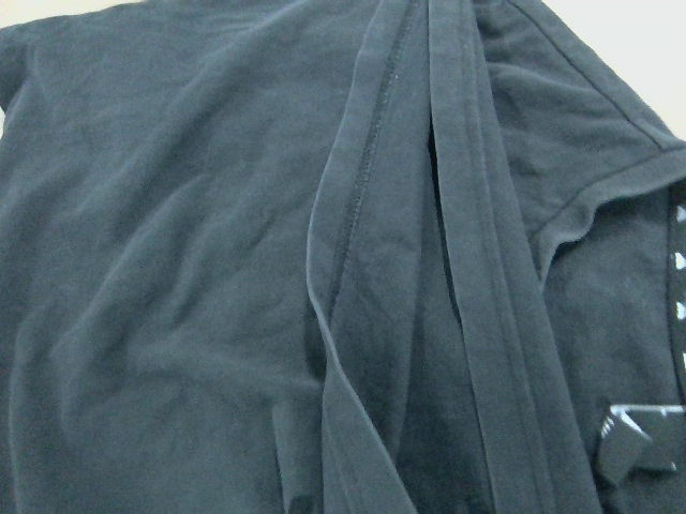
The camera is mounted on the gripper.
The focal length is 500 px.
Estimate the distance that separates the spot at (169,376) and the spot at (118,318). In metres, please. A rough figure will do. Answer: 0.04 metres
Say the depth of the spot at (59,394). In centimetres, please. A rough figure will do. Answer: 24 centimetres
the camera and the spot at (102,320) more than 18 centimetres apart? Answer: yes
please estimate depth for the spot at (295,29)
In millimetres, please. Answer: 289 millimetres
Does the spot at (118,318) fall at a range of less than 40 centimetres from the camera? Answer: yes
